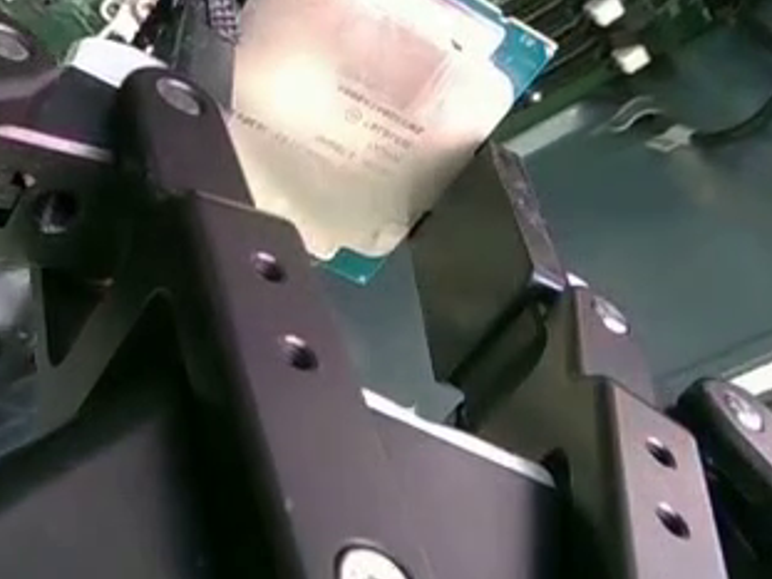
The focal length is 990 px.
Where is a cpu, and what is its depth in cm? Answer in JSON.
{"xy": [383, 103], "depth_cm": 15.0}
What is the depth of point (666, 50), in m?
0.333
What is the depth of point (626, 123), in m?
0.321
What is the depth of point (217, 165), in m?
0.106
